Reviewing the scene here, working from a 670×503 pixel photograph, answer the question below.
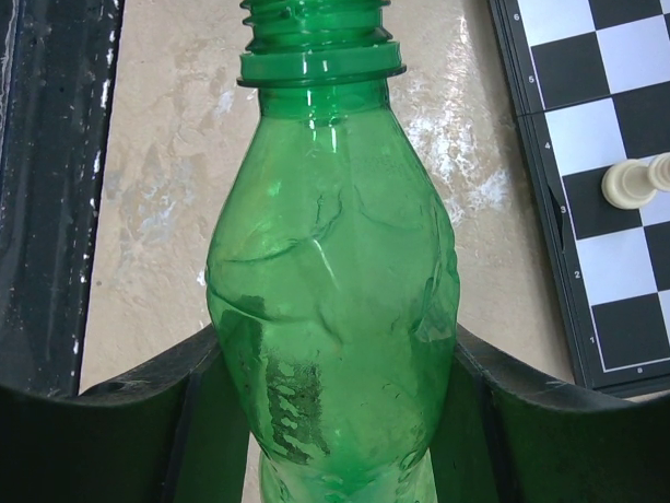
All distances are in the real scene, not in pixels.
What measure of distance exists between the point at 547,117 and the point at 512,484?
214 millimetres

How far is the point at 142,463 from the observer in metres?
0.060

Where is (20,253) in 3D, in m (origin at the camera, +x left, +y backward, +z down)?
(0.197, -0.269, 0.001)

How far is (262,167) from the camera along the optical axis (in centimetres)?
8.2

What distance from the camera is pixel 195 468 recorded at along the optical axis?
8.0 cm

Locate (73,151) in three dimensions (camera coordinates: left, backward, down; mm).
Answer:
(163, -269, -62)

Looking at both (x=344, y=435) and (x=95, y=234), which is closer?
(x=344, y=435)

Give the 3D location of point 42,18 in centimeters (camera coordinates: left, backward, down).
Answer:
(18.4, -27.2, -14.7)

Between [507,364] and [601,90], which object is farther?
[601,90]

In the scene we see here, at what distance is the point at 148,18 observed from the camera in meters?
0.271

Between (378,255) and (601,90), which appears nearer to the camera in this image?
(378,255)

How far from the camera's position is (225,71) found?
0.266 metres

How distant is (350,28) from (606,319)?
219 millimetres

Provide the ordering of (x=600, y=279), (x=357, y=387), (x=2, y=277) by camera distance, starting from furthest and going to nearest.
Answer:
(x=2, y=277) > (x=600, y=279) > (x=357, y=387)

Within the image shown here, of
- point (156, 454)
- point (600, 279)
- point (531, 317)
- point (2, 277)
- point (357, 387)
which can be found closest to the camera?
point (156, 454)

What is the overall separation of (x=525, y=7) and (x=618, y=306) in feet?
0.554

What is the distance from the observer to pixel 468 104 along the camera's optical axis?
0.252 meters

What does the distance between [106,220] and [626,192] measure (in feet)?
0.967

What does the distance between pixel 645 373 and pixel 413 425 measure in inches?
7.65

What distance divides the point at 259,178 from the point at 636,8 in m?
0.254

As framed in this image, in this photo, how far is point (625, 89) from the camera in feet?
0.737

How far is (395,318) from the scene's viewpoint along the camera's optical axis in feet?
0.274

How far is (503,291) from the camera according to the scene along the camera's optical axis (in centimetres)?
24.7
